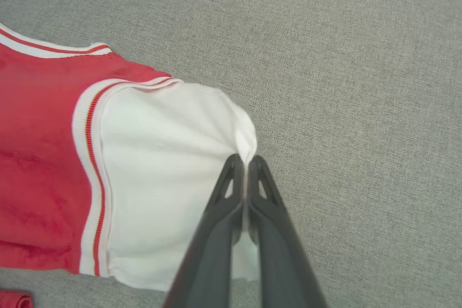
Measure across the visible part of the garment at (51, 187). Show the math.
Physical span ≈ 16.4 cm
Opposite edges: (41, 268), (71, 48)
Span in pixels = √((71 − 41)² + (268 − 48)²) = 222 px
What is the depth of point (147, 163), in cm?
12.8
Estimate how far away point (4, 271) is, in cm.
18.5
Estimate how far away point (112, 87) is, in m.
0.14
